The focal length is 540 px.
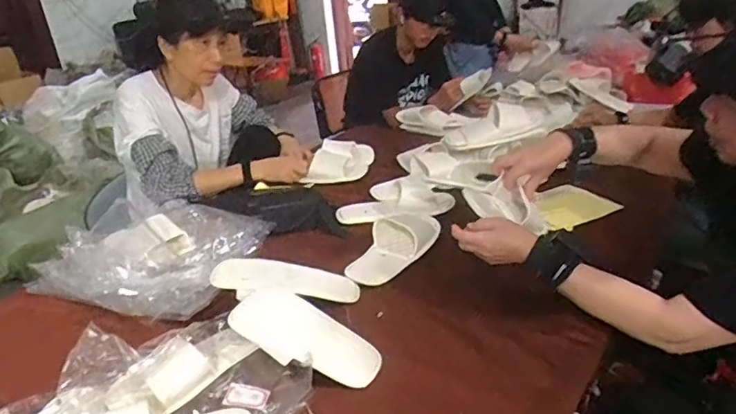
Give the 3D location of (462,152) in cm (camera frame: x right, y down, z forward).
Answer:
(23.6, -13.6, 134.2)

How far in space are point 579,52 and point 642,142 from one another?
1613mm

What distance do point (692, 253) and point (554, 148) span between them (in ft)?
1.54

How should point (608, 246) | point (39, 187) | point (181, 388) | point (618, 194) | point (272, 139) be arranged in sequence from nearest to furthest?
point (181, 388)
point (618, 194)
point (608, 246)
point (272, 139)
point (39, 187)

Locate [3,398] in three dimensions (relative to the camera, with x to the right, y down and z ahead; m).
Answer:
(-0.515, 0.270, 0.758)

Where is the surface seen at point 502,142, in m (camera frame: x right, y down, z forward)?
(0.327, -0.157, 1.302)

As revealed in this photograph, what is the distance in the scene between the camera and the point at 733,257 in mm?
1184

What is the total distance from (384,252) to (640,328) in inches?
17.34

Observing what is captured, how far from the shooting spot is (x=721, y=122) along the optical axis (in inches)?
28.24

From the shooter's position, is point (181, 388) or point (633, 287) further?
point (633, 287)

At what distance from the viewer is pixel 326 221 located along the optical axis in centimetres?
115.0

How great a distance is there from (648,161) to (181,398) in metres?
0.94

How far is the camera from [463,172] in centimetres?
113.5

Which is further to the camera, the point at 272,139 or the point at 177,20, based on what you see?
the point at 272,139

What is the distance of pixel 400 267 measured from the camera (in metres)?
0.97

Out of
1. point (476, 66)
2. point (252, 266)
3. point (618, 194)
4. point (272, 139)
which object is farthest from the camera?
point (476, 66)

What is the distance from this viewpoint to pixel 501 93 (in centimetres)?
226.6

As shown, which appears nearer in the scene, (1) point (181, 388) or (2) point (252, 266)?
(1) point (181, 388)

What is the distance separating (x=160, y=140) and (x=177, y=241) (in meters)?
0.36

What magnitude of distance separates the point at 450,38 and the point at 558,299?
1948mm

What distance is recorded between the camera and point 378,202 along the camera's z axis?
3.936 ft

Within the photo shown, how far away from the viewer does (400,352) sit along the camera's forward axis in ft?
2.54

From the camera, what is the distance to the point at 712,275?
1.28 meters
